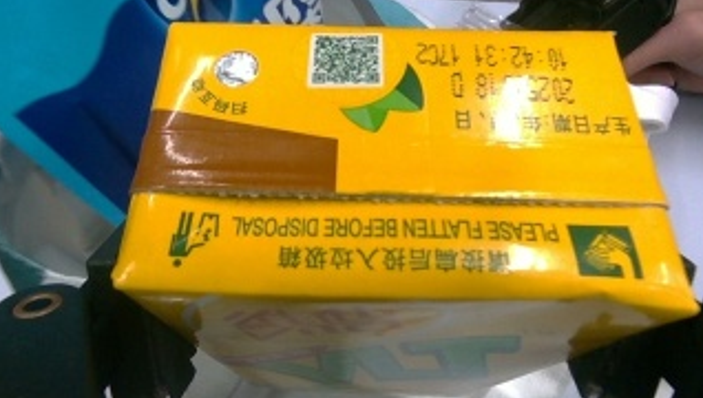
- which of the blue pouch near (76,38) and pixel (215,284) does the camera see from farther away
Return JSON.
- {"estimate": "blue pouch near (76,38)"}
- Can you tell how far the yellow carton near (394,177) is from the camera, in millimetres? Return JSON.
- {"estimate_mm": 68}
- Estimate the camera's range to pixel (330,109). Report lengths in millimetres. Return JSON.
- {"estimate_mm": 72}
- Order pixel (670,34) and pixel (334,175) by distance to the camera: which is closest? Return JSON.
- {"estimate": "pixel (334,175)"}
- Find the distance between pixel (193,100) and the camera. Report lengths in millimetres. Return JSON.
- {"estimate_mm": 73}
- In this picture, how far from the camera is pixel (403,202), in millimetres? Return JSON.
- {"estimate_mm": 67}
